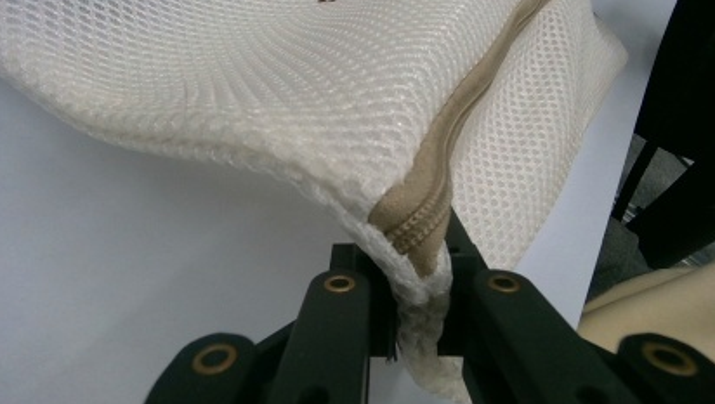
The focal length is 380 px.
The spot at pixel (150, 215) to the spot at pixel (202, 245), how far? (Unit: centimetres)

2.0 centimetres

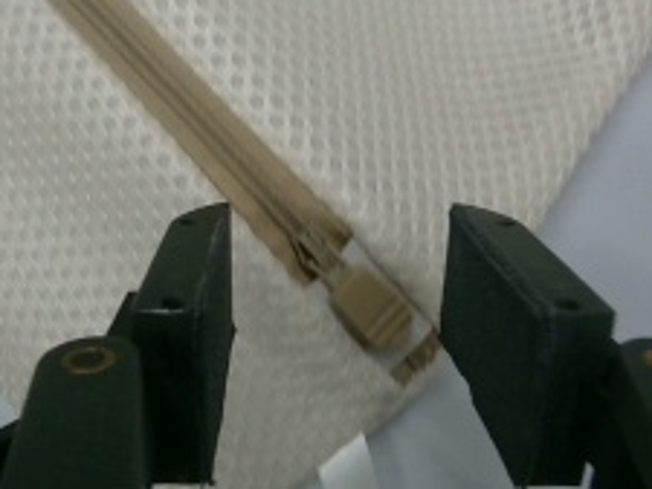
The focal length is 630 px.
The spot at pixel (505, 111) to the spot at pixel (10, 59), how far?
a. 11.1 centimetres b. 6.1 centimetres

a.

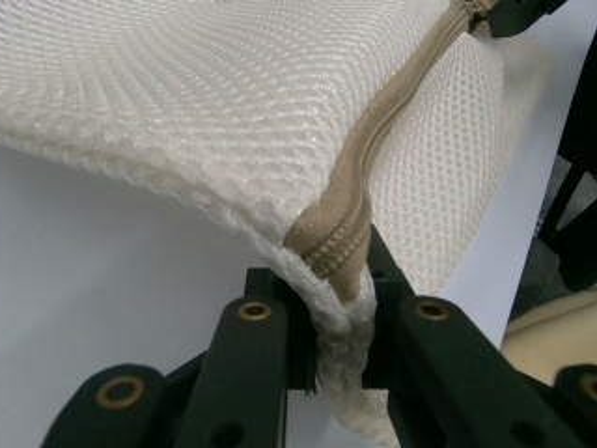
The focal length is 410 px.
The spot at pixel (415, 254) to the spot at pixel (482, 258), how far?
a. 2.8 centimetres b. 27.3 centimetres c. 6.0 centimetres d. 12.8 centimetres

c.

